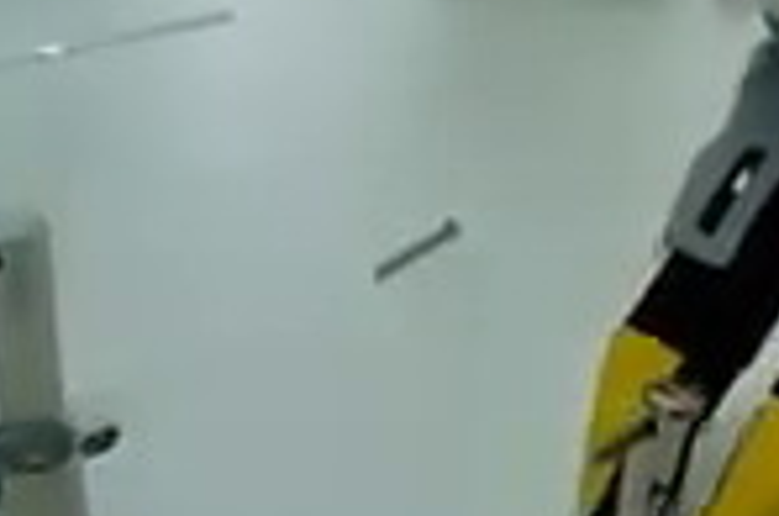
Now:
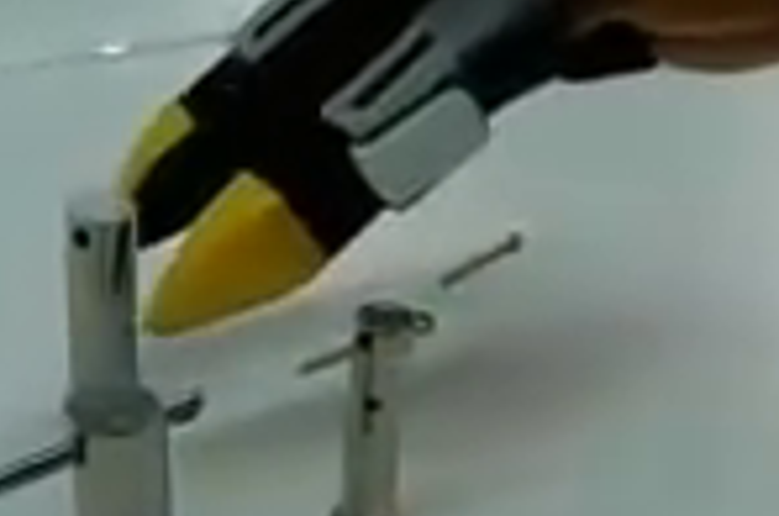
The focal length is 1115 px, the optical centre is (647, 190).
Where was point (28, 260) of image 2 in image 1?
out of view
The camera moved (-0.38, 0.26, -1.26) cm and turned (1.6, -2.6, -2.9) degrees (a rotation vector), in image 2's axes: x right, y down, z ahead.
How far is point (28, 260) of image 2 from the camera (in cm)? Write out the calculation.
Same point in image 1: out of view, so can't triangulate
Estimated depth ≈ 34.4 cm
